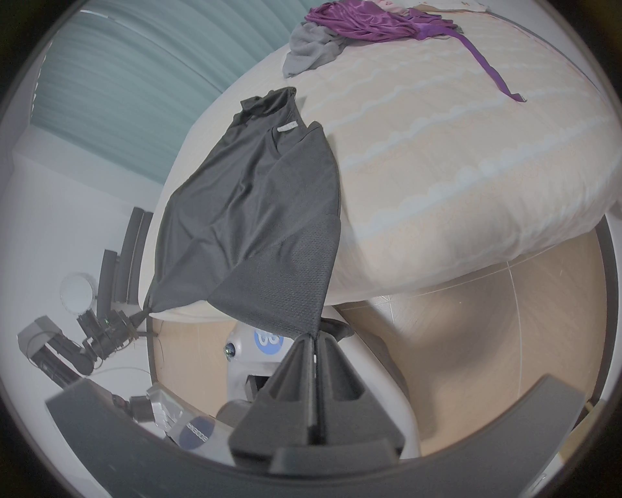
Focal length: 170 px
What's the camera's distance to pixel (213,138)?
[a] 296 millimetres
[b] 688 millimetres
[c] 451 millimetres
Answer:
[c] 451 millimetres
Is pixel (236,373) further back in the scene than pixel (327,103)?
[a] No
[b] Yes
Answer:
[b] Yes
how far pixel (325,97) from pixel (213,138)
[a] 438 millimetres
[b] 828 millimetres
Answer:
[a] 438 millimetres
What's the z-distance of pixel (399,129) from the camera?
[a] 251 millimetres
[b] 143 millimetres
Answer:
[b] 143 millimetres
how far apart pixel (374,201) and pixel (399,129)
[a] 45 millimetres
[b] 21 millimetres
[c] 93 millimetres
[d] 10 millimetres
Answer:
[c] 93 millimetres
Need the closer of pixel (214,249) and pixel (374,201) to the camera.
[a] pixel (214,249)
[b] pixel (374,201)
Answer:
[b] pixel (374,201)
